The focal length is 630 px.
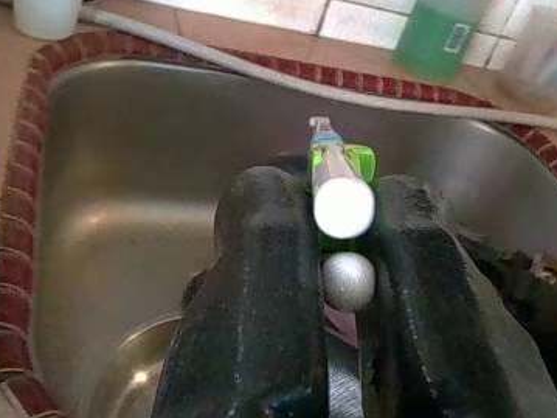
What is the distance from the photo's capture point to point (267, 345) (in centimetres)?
6.2

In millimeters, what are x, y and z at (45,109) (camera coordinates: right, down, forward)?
(-136, -58, 363)

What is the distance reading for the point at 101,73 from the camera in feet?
1.381

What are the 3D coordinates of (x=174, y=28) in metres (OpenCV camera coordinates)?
(-0.082, -0.141, 0.483)

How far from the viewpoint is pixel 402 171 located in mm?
565

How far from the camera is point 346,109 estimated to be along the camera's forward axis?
51.0 cm

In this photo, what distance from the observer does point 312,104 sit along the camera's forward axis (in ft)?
1.635

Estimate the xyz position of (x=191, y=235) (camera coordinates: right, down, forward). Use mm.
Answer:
(-70, 21, 505)

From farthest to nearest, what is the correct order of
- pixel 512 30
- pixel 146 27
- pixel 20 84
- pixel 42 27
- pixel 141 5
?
1. pixel 512 30
2. pixel 141 5
3. pixel 146 27
4. pixel 42 27
5. pixel 20 84

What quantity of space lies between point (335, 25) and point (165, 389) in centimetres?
54.2

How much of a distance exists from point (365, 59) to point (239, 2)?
0.405ft

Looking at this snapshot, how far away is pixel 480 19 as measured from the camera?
0.542 m

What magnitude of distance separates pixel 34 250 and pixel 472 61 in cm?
50.1

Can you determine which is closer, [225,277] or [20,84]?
[225,277]

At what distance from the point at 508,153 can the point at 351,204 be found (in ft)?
1.676

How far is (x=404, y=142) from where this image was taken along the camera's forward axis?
0.548 m

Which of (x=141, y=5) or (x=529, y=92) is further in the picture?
(x=529, y=92)

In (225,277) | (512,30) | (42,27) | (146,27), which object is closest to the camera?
(225,277)

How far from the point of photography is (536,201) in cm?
52.8

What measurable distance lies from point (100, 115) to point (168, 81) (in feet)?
0.185

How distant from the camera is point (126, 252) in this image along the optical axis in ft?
1.536

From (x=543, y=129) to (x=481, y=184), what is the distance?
74mm
